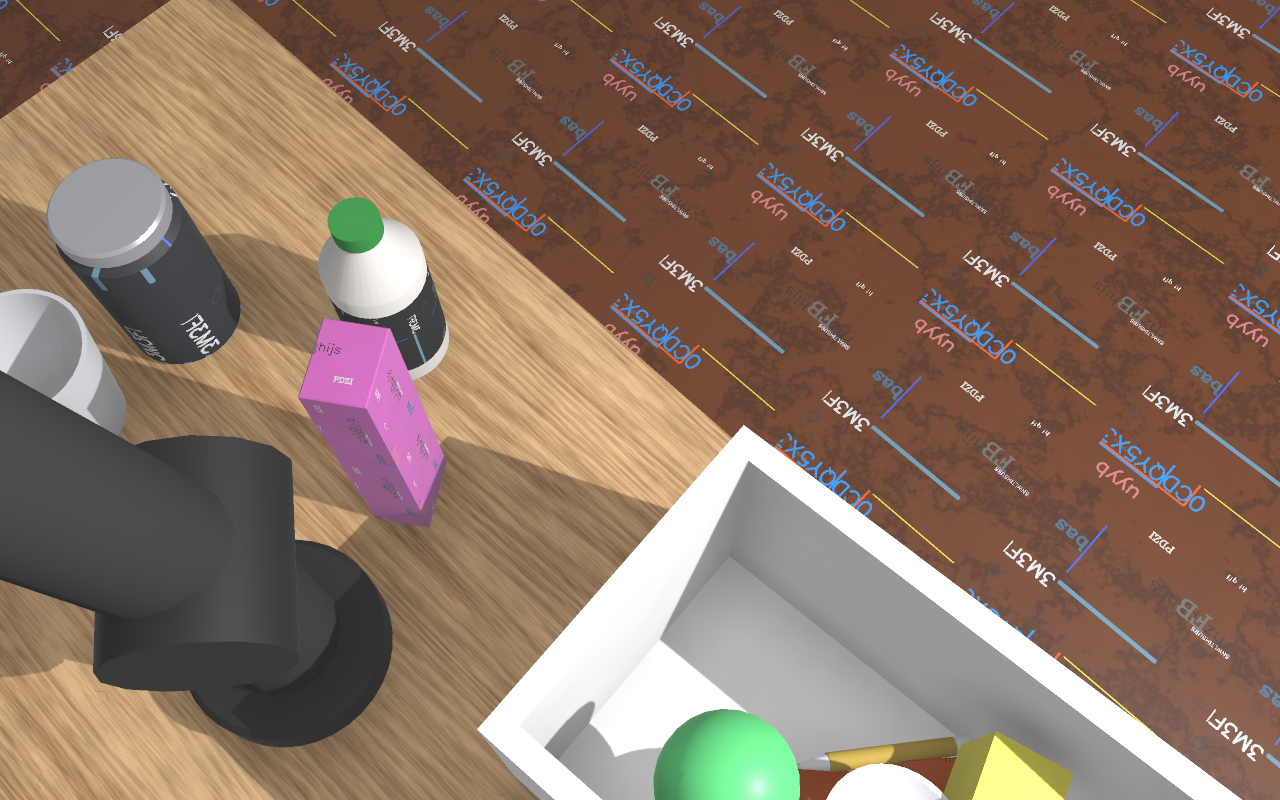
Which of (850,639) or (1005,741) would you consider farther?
(850,639)

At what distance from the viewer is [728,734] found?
0.594 m

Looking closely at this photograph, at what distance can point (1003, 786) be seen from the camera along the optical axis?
1.981 feet

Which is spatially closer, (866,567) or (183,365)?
(866,567)

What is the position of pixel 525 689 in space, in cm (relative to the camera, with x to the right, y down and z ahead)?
(-5.4, 13.6, 57.7)

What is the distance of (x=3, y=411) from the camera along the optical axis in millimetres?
427

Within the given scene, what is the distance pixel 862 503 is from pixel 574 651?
1.040 metres

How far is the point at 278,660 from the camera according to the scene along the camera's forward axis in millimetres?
584

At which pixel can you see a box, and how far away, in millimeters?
(374, 420), 631 millimeters

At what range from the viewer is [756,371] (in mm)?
1653

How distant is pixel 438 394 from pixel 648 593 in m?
0.264

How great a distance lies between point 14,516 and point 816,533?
0.372 metres

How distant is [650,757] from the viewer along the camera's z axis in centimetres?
72.6

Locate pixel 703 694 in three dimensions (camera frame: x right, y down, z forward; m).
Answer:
(0.038, 0.178, 0.741)

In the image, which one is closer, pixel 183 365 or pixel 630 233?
pixel 183 365

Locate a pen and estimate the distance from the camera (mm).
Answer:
(886, 754), 649 mm

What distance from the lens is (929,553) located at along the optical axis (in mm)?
1548

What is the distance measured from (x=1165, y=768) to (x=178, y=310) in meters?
0.616

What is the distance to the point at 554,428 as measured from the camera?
81.6 centimetres
